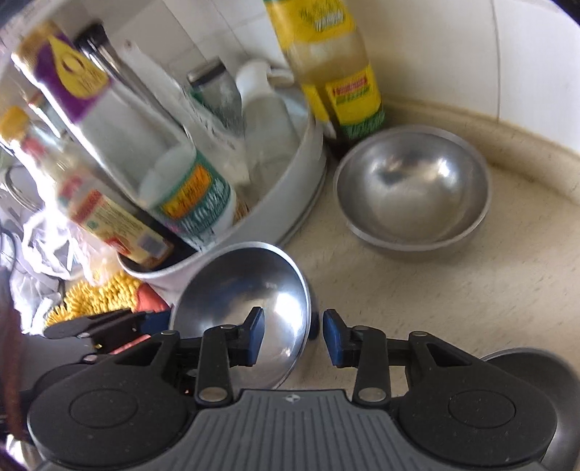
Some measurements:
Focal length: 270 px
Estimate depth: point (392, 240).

Point (392, 240) sits about 18.3 cm away.

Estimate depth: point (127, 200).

Point (127, 200) sits about 20.2 cm away.

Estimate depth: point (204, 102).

Point (204, 102) sits about 33.8 cm away.

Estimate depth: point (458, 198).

Point (458, 198) sits about 16.9 cm away.

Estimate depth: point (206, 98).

Point (206, 98) sits about 32.9 cm away.

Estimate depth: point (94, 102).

Point (94, 102) sits about 10.8 cm away.

